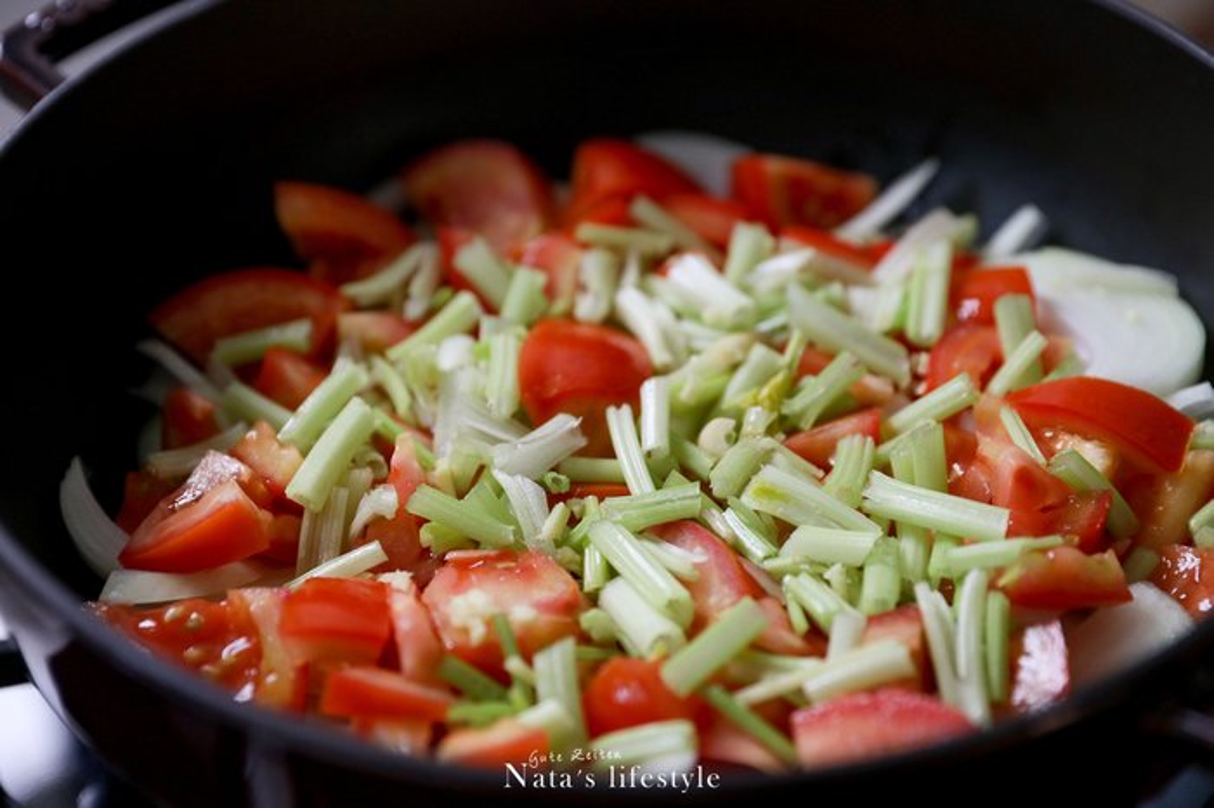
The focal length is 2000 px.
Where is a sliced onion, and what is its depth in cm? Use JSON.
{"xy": [177, 583], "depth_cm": 45.0}
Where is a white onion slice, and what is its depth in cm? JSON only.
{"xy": [1126, 633], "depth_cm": 43.7}
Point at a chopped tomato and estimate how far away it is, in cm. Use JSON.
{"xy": [245, 307], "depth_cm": 51.7}
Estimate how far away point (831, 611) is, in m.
0.43
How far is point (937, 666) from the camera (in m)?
0.41
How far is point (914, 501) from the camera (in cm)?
44.8
